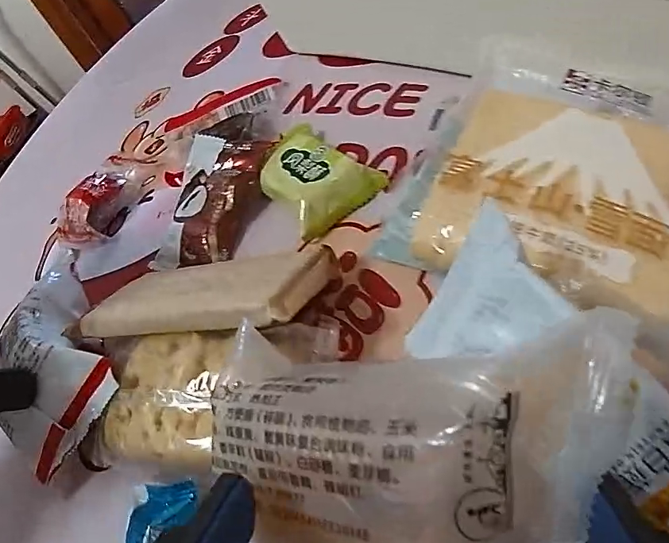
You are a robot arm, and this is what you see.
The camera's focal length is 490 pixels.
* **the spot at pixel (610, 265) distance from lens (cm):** 14.5
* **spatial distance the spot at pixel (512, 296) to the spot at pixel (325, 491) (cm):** 6.5
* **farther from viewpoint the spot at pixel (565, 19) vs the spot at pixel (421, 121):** spot at pixel (421, 121)
